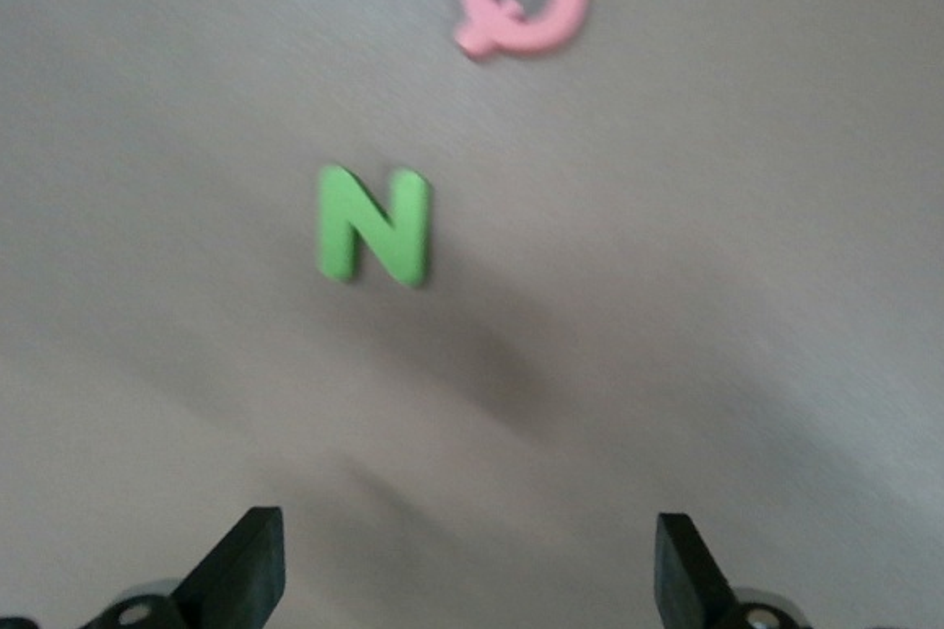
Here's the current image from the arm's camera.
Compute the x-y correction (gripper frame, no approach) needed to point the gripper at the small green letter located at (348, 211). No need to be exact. 4 centimetres left; 9 centimetres up.
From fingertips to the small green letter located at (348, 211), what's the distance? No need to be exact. 10 centimetres.
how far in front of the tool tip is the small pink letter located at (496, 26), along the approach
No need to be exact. 2 centimetres.
